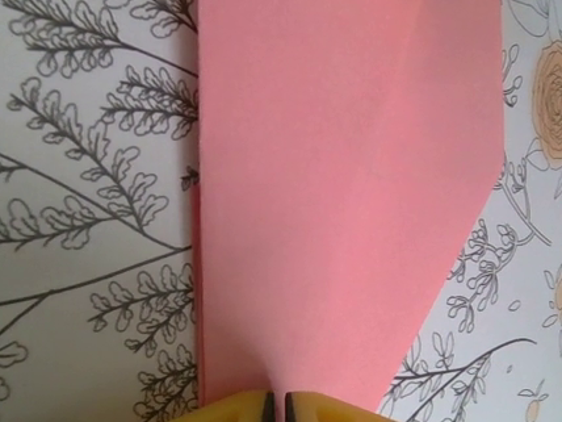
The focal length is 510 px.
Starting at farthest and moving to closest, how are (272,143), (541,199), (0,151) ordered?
(541,199)
(272,143)
(0,151)

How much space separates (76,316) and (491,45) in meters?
0.123

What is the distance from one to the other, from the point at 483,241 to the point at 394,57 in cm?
6.1

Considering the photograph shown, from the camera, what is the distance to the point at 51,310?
71mm

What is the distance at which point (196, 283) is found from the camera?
85 millimetres

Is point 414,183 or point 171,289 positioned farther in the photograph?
point 414,183

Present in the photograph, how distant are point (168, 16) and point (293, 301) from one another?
55 millimetres

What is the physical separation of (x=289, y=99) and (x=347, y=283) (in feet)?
0.133

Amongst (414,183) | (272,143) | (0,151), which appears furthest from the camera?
(414,183)

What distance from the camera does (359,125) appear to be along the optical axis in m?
0.108

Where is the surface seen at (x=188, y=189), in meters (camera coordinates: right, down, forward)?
(-0.015, -0.003, 0.083)

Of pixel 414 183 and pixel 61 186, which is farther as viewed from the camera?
pixel 414 183

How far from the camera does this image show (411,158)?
120 mm

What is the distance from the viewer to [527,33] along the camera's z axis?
153 mm

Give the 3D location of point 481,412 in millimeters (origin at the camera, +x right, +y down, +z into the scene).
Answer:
(58, 59, 148)

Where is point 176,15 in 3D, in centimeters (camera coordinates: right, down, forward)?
(-1.6, -3.1, 8.1)

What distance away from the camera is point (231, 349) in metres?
0.089

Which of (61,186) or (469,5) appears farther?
(469,5)

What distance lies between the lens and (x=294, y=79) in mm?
96

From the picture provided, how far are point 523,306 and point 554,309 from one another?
2.4 centimetres

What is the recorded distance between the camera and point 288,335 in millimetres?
98

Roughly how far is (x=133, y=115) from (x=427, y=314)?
0.088 meters

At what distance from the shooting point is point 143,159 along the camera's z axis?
0.257 feet
